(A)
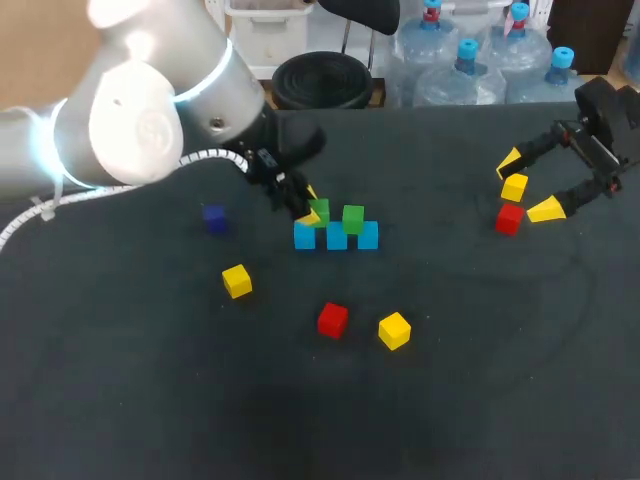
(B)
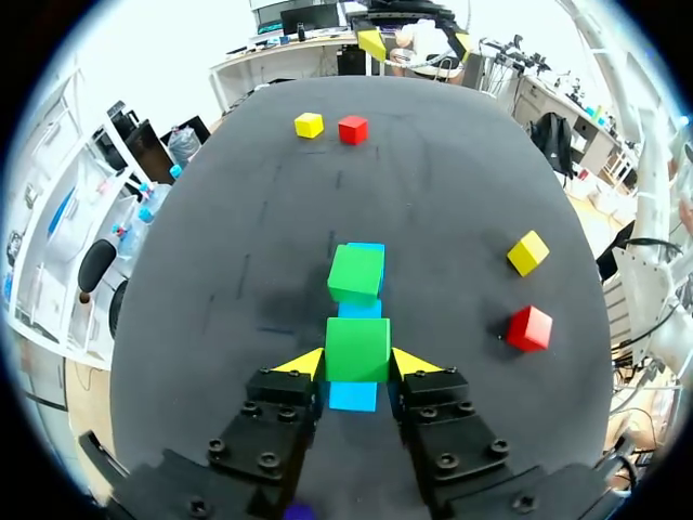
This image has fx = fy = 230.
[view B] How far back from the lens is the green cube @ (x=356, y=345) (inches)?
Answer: 4.0 in from the camera.
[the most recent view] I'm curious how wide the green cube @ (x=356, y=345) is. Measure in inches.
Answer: I'd estimate 1.2 in.
